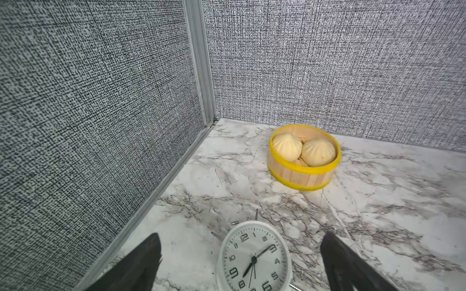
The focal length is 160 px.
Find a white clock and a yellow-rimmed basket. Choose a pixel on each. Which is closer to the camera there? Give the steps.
White clock: pixel (254, 259), depth ≈ 23.1 cm
Yellow-rimmed basket: pixel (301, 178), depth ≈ 34.7 cm
Compare the depths: 23.1 < 34.7
Closer: white clock
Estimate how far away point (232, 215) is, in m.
0.331
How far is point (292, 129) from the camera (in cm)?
44.4
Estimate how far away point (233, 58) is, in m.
0.528
